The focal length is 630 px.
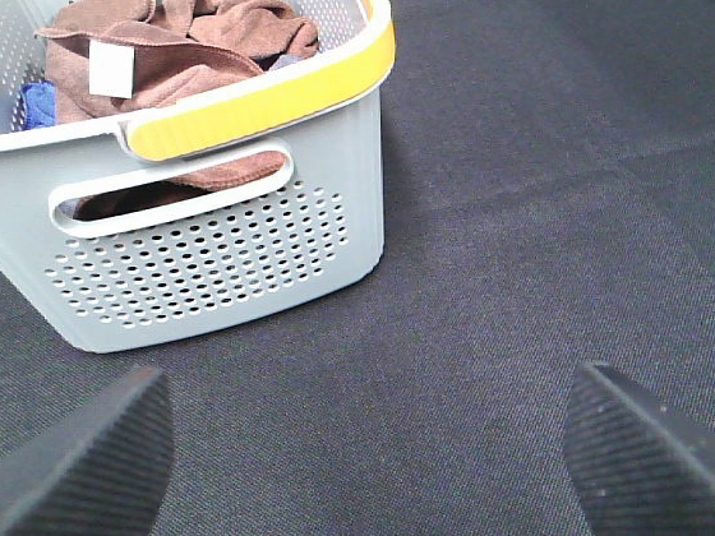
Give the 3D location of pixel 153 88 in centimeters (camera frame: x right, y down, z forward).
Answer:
(-14.1, -12.4, 43.6)

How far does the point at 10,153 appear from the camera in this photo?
0.276 metres

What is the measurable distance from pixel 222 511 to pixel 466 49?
0.472m

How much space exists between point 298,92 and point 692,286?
30.2cm

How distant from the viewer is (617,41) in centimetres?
60.4

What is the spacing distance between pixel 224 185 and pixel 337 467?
0.569 ft

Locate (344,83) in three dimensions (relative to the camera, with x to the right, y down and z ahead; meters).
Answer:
(-0.006, -0.088, 0.296)

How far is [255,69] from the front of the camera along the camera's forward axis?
0.448 metres

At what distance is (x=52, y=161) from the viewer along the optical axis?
0.283 meters

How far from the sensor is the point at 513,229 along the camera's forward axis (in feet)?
1.538

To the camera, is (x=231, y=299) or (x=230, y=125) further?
(x=231, y=299)

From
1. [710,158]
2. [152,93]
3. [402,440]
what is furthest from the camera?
[710,158]

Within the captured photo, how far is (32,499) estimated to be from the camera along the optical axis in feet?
0.249

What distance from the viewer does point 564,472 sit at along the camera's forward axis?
0.357 m

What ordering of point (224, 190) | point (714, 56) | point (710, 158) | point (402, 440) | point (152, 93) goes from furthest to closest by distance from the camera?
point (714, 56)
point (710, 158)
point (152, 93)
point (402, 440)
point (224, 190)

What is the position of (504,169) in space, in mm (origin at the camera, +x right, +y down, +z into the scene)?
(120, -81, 509)

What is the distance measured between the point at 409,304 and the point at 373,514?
14.0 cm

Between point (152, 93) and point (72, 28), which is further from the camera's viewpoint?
point (72, 28)

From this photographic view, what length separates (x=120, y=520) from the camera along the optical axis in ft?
0.329

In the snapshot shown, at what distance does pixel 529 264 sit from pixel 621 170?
125 mm

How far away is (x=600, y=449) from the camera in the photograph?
10.7cm

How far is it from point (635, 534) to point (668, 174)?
456mm
